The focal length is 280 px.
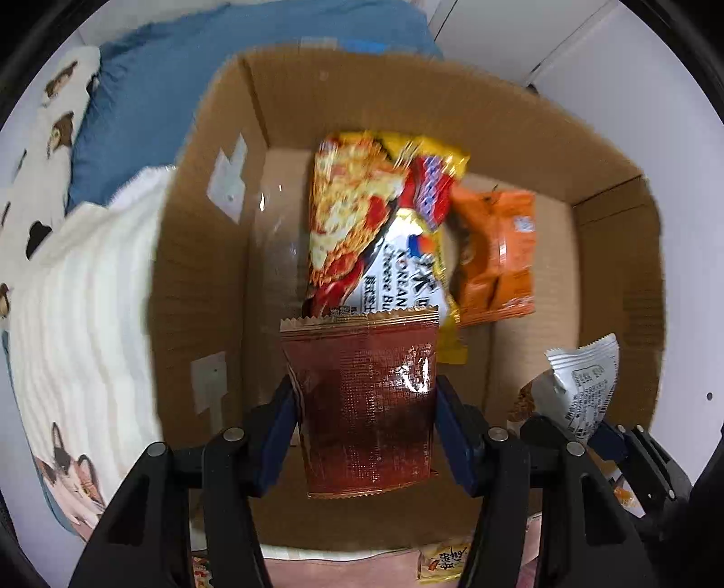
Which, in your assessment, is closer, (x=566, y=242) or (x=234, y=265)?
(x=234, y=265)

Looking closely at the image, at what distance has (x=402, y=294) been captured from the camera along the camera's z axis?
170 millimetres

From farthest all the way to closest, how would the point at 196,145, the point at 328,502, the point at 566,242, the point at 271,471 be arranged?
the point at 566,242, the point at 328,502, the point at 196,145, the point at 271,471

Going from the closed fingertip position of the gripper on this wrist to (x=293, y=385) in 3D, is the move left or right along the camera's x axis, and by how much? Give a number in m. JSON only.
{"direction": "left", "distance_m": 0.028}

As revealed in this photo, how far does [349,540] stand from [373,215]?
0.598ft

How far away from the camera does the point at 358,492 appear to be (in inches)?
4.18

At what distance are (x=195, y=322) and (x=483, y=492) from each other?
0.143 metres

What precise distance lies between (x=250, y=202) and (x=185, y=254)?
87 millimetres

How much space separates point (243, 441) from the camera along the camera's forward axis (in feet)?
0.233

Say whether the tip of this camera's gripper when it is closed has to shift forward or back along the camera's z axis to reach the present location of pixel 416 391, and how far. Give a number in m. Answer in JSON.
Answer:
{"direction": "back", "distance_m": 0.025}

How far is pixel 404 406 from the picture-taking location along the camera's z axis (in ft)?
0.345

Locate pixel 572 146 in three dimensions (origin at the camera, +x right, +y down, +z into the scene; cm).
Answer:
(16.1, -12.3, 14.1)

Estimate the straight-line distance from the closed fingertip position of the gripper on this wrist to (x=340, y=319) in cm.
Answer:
3.9

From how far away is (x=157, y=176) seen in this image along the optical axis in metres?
0.267

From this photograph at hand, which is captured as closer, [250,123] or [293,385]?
[293,385]

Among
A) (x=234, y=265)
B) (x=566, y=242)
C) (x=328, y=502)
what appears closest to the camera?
(x=328, y=502)

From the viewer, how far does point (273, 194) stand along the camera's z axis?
7.74 inches

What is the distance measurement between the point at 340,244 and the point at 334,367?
3.40 inches

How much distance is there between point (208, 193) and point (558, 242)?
298 mm

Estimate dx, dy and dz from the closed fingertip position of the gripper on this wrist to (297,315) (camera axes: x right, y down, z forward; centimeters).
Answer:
(-4.8, -2.8, 6.7)

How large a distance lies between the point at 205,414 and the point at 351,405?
0.089 metres

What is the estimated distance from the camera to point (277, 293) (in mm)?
196

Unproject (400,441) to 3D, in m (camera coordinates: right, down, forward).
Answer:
(0.015, 0.056, 0.105)

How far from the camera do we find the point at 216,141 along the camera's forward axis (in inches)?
4.50

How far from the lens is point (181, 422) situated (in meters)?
0.103

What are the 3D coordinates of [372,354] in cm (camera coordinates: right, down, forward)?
(0.3, 1.9, 10.5)

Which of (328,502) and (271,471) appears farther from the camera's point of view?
(328,502)
